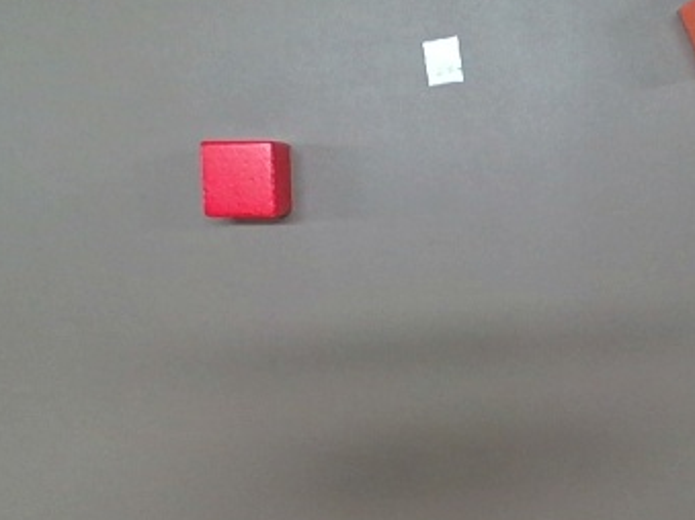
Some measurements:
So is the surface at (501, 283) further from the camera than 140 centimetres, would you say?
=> no
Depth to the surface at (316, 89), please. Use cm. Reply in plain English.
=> Roughly 57.5 centimetres.
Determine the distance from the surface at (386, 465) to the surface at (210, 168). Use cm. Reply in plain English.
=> Around 25.4 centimetres, point to point.
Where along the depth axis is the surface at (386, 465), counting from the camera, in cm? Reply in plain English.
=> Approximately 60.0 centimetres.
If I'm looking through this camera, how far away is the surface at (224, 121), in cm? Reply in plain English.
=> Estimated at 58.7 centimetres.
